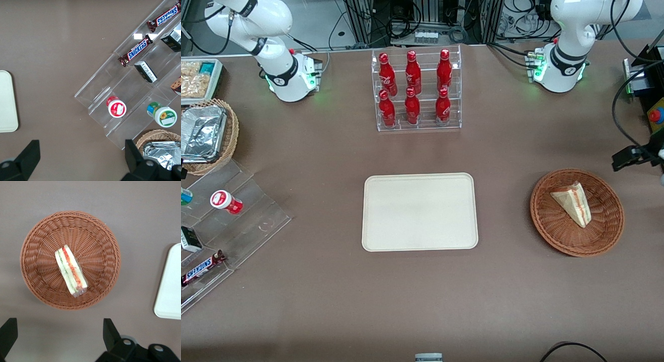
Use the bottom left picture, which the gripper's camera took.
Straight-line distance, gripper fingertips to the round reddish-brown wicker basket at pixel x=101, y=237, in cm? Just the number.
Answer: 32.9
